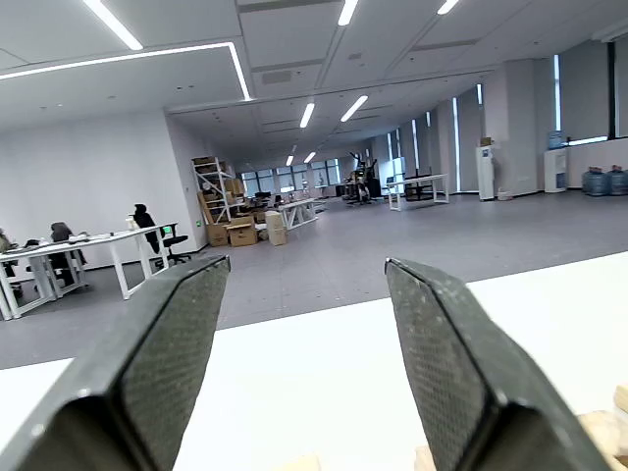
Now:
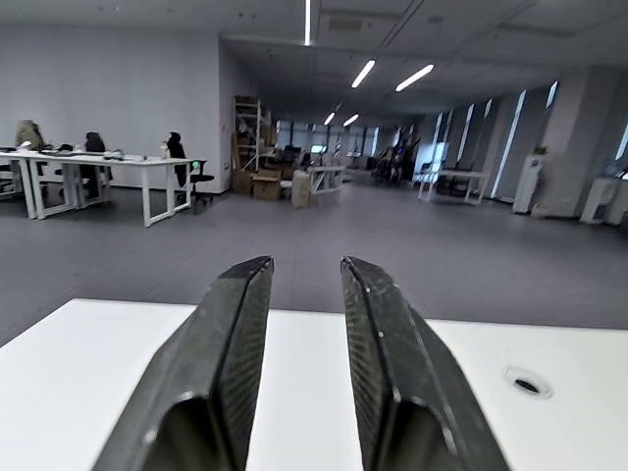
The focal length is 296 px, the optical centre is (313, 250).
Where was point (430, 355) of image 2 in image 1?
on the gripper
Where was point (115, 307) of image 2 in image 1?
[37, 367]
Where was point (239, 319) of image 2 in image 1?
on the gripper
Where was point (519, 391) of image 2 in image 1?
hidden
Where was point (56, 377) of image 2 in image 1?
out of view
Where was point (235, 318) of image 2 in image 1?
on the gripper
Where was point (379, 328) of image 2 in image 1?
on the gripper
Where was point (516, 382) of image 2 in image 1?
hidden
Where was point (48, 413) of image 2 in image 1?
out of view
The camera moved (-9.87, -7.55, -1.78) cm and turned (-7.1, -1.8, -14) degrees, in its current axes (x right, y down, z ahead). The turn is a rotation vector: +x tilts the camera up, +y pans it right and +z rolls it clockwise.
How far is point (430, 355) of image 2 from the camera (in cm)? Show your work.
Match in image 1: it moves with the camera, so can't triangulate
Depth ≈ 6.0 cm
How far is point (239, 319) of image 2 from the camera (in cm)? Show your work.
Match in image 1: it moves with the camera, so can't triangulate
Depth ≈ 6.5 cm
